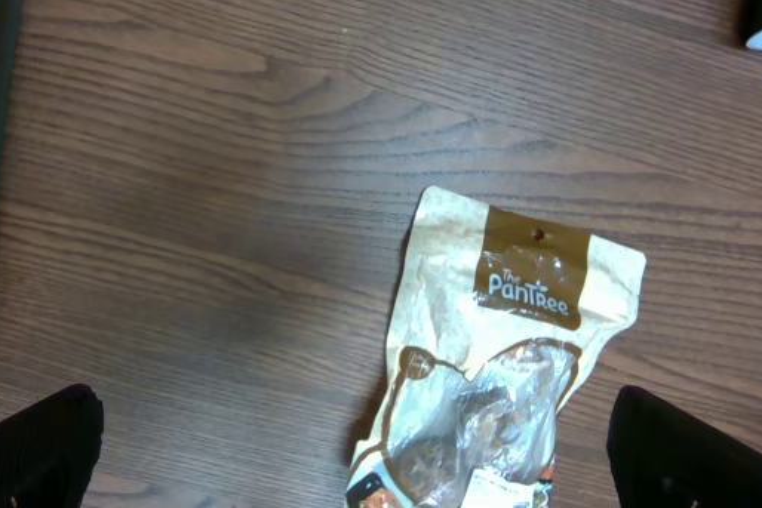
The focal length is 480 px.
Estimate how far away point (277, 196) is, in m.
0.297
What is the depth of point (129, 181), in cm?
29.1
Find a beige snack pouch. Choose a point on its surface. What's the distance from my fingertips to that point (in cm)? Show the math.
Where the fingertips would meet: pixel (343, 413), depth ≈ 9.5 cm
Beige snack pouch: pixel (519, 292), depth ≈ 28.9 cm
Forward = object depth - fingertip depth = 28.9 - 9.5 = 19.4 cm
Right of the fingertips ≈ 10.4 cm
Down from the fingertips ≈ -0.4 cm
Straight-line distance = √(forward² + right² + down²) = √(19.4² + 10.4² + (-0.4)²) = 22.0 cm
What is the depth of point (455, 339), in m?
0.294
